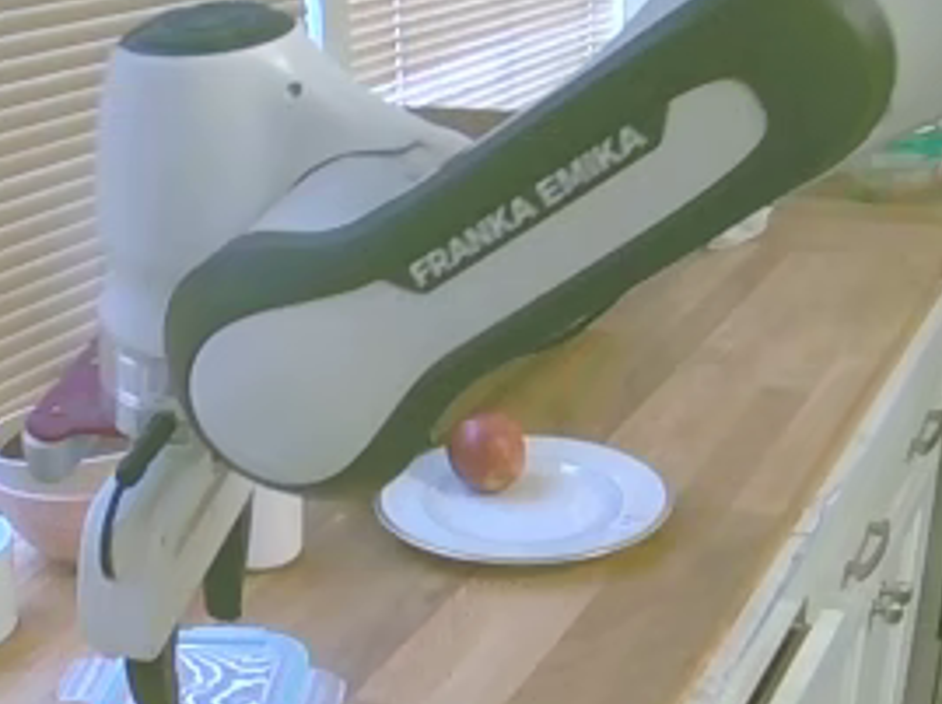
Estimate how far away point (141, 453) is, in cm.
57.6
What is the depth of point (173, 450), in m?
0.61
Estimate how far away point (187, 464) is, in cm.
60.0
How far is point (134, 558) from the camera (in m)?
0.58
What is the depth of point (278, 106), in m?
0.52
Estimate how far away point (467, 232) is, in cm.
41.5
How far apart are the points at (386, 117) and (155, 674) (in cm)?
29.7
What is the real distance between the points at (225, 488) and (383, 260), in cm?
24.3
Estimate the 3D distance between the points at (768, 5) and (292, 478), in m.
0.21
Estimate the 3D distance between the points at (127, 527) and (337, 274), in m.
0.18
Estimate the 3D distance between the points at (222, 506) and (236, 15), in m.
0.23
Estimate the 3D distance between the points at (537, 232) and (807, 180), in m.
0.08
